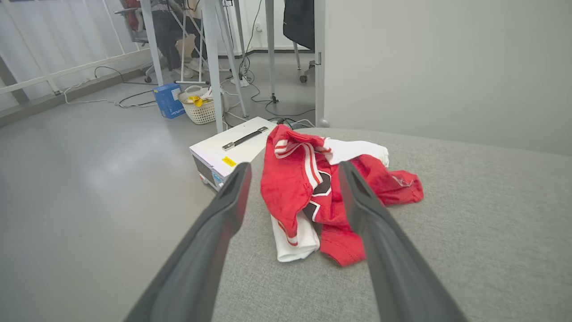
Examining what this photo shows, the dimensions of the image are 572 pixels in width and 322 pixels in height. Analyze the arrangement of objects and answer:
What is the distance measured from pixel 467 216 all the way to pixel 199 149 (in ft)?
2.295

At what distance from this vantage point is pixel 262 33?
7.809 feet

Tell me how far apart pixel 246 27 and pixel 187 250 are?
8.549 feet

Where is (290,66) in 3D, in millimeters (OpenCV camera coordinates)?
(48, -836, 2096)

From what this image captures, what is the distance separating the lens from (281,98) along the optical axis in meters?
1.449

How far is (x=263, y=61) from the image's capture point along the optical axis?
2290 millimetres

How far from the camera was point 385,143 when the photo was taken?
36.7cm

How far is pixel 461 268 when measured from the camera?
0.188 meters

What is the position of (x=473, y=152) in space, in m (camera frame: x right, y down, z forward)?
(0.285, -0.001, 0.320)

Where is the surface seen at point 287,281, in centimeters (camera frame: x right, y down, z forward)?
(0.2, 11.8, 19.9)

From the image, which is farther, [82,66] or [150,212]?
[82,66]

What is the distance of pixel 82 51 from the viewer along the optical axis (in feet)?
5.923

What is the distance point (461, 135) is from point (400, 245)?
627mm

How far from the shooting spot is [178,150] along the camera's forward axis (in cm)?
105.7

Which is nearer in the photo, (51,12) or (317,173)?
(317,173)

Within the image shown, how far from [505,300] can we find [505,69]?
1.595 ft

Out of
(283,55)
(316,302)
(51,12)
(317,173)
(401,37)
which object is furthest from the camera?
(283,55)

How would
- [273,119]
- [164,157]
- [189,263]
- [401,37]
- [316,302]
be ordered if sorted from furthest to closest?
[273,119]
[164,157]
[401,37]
[316,302]
[189,263]

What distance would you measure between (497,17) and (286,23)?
4.332ft

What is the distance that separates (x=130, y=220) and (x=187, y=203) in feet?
0.628

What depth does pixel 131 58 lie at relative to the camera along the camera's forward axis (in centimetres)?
212.6

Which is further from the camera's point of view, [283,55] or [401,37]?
[283,55]

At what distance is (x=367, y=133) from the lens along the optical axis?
1.352 feet
